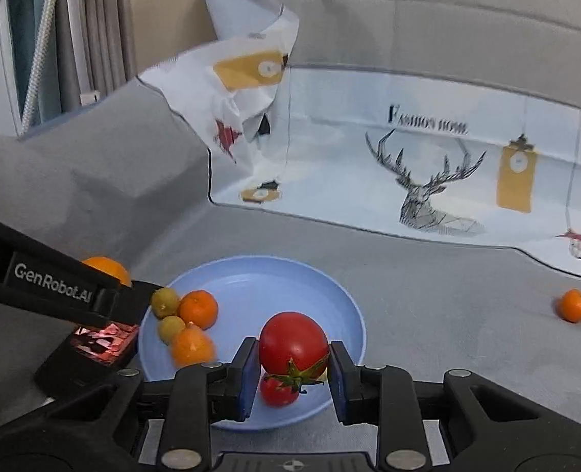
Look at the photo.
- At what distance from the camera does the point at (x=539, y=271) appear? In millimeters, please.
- Roughly 414 mm.
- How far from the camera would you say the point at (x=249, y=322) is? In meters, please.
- Roughly 0.354 m from the viewpoint.
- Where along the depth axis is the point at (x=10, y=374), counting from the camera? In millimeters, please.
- 259 mm, roughly.
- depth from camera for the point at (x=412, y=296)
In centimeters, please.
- Roughly 39.4 cm from the viewpoint.
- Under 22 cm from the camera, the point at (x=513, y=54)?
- No
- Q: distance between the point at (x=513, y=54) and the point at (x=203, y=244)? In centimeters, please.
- I'd say 53.1 cm.
